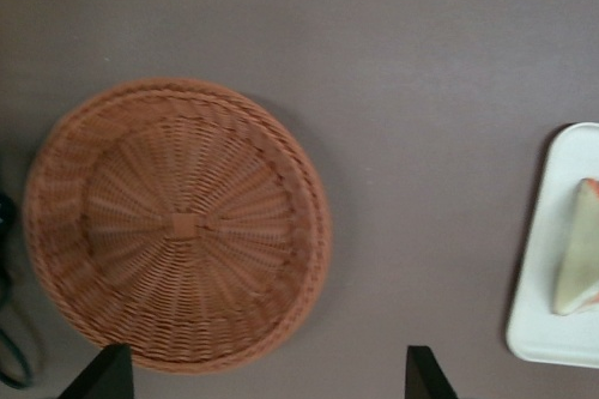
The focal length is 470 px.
1. Please say whether the basket near (177, 219) lies to the right of the robot's hand.
(A) No
(B) Yes
A
2. Along the gripper's forward direction, how far do the fingertips have left to the basket near (177, 219)?
(A) 5.9 in
(B) 12.5 in
B
